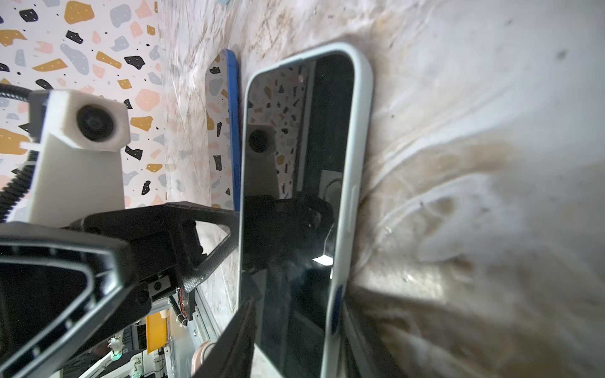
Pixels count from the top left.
From the camera, how far is the surface at (x=395, y=166) in mm? Roughly is fine. Don't use digits. Seventy-four millimetres.
From the camera, how far is the surface at (x=383, y=178) in mm? Roughly is fine. Don't use digits. Seventy-eight millimetres.
From the camera, how far is the surface at (x=242, y=284) in mm? Roughly is fine. Don't use digits. One hundred thirty-five millimetres.
